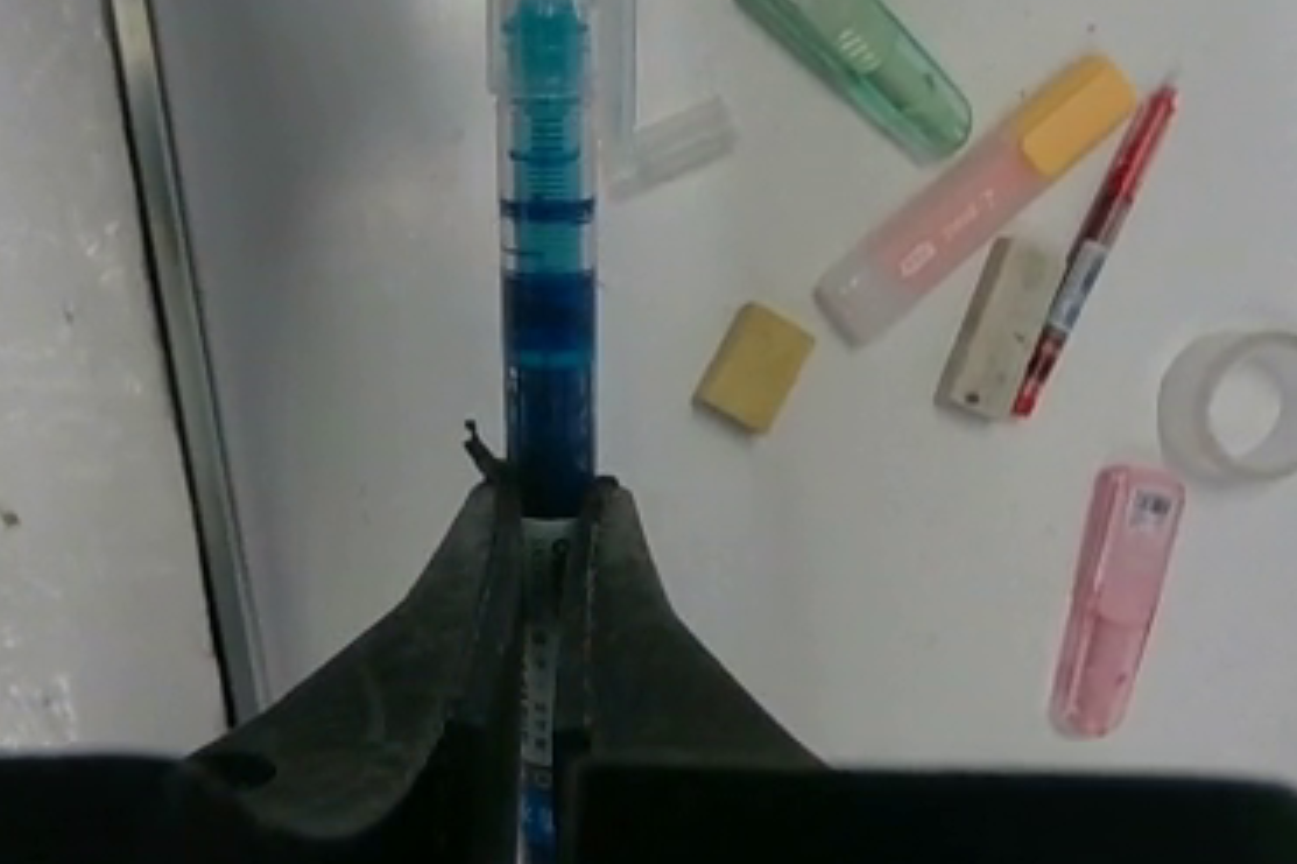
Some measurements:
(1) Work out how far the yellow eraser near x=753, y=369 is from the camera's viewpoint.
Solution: 0.394 m
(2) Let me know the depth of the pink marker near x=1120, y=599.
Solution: 0.423 m
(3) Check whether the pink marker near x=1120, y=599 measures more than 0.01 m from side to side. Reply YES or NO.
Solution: YES
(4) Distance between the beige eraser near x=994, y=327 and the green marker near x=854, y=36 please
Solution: 0.096 m
